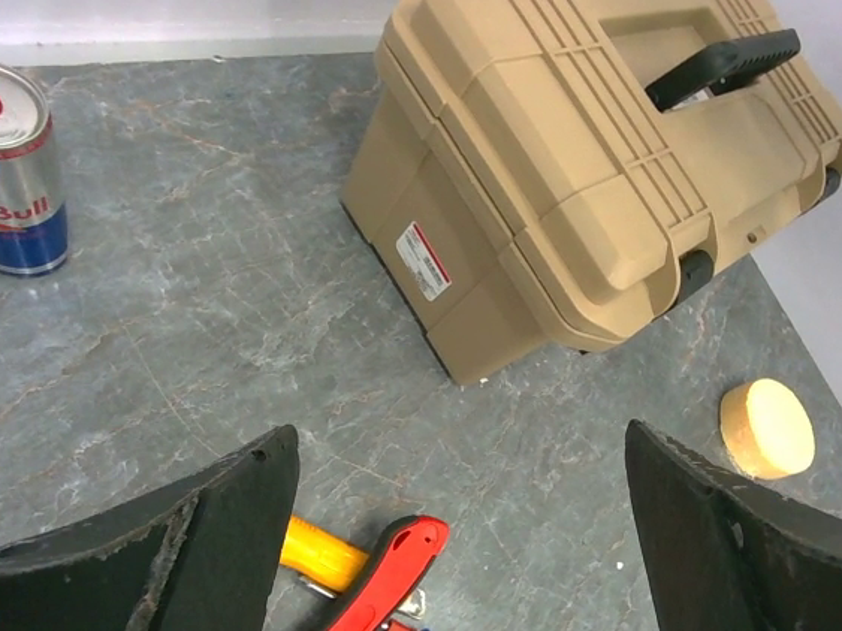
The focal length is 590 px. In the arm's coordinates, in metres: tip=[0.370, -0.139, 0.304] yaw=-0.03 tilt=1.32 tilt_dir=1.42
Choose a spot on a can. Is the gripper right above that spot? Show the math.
Can: at (21, 190)
Spot straight below the gripper: (271, 555)
Gap right in the picture ~ -0.164 m
Gap up in the picture ~ 0.160 m
Picture right, in the arm's axes = (cos(yaw), sin(yaw)) = (cos(-0.03), sin(-0.03)) = (1.000, -0.030)
Picture up, in the arm's axes = (-sin(yaw), cos(yaw)) = (0.030, 1.000)
Move = gap right * picture right + gap up * picture up = -0.164 * (1.000, -0.030) + 0.160 * (0.030, 1.000) = (-0.159, 0.165) m
Target = tip + move = (0.370, -0.139) + (-0.159, 0.165) = (0.211, 0.026) m
Length of the move = sqrt((-0.159)**2 + 0.165**2) = 0.229 m
Lined up (within 0.02 m)? 0.229 >= 0.02, so no
